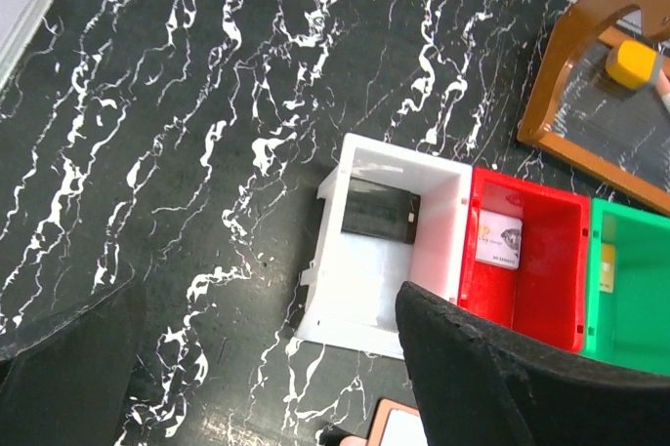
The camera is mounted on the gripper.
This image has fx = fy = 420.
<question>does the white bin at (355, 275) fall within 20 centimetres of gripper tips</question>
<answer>no</answer>
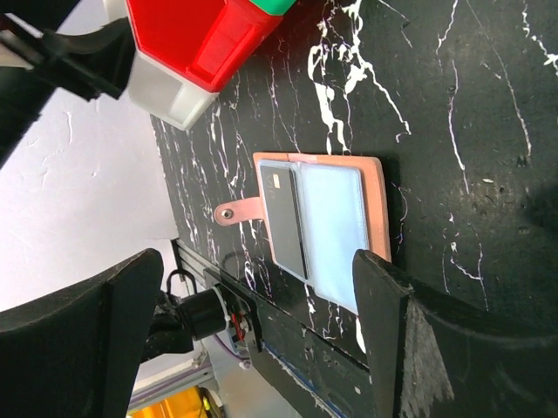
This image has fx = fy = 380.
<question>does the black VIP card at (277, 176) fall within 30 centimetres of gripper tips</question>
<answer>yes</answer>
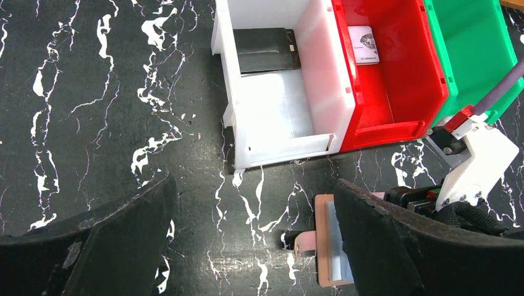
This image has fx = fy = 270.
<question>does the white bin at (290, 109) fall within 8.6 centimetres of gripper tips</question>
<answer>no</answer>
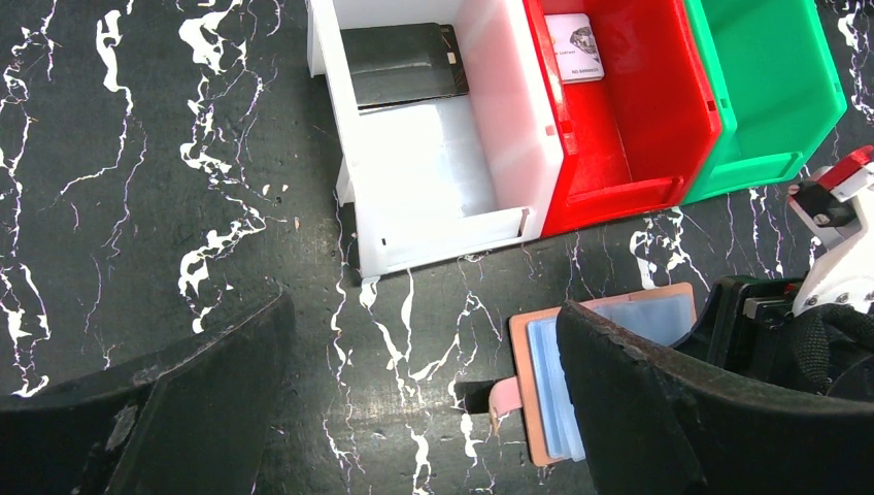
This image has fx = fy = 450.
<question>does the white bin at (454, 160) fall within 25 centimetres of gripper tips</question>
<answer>yes</answer>
